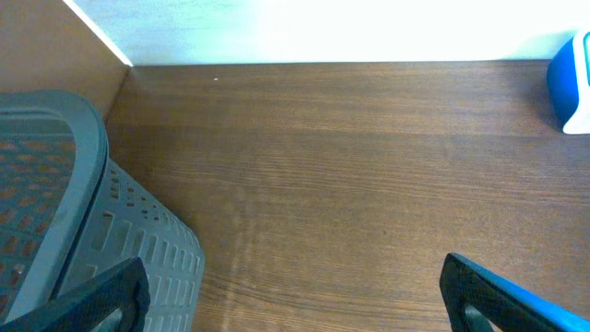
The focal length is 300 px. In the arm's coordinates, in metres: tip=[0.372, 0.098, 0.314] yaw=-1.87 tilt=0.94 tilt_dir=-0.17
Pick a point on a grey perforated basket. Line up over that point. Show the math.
Grey perforated basket: at (75, 244)
Spot straight below the gripper: (338, 308)
Offset right in the picture ≈ -0.135 m
Offset up in the picture ≈ 0.022 m
Picture right, in the arm's axes = (cos(yaw), sin(yaw)) = (cos(-1.87), sin(-1.87)) = (-0.295, -0.956)
Picture up, in the arm's axes = (-sin(yaw), cos(yaw)) = (0.956, -0.295)
Move = offset right * picture right + offset up * picture up = -0.135 * (-0.295, -0.956) + 0.022 * (0.956, -0.295) = (0.061, 0.123) m
New position = tip + move = (0.372, 0.098) + (0.061, 0.123) = (0.433, 0.221) m
Length of the move = sqrt(0.061^2 + 0.123^2) = 0.137 m
Already lined up (within 0.02 m)? 0.137 >= 0.02, so no
